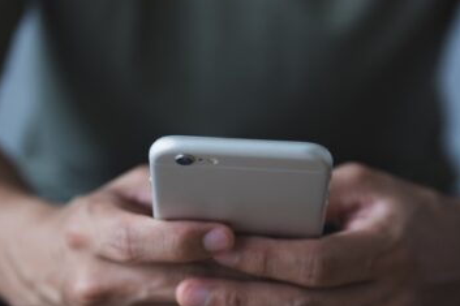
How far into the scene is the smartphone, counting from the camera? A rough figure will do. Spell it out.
Four hundred fifty-six millimetres.
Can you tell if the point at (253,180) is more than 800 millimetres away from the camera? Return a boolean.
False
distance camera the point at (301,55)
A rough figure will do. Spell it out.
Six hundred eighty-two millimetres.
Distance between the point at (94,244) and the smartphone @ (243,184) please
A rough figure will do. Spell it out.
Eighty-three millimetres.
